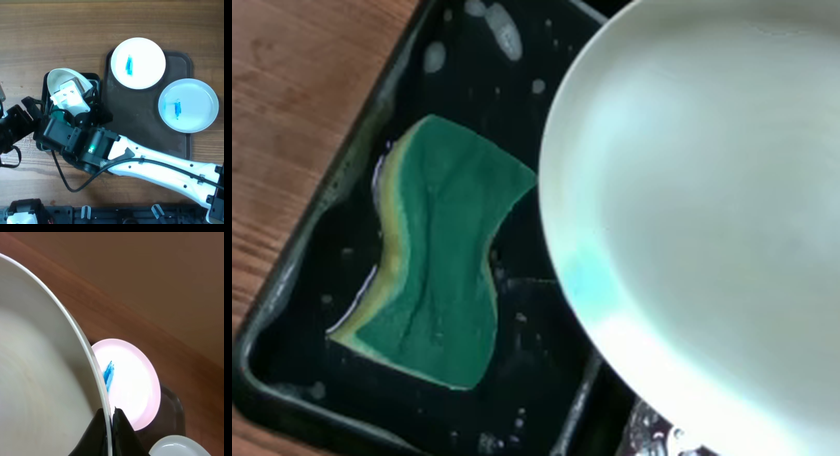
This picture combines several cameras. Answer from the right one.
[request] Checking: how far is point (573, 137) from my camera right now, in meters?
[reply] It's about 0.241m away.
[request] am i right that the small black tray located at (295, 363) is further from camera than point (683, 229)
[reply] yes
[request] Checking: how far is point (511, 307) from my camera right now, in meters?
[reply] Around 0.356m.
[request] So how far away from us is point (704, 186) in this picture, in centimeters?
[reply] Its depth is about 22.9cm.
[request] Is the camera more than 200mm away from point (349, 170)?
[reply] yes
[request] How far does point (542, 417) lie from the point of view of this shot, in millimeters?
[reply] It's 362mm away.
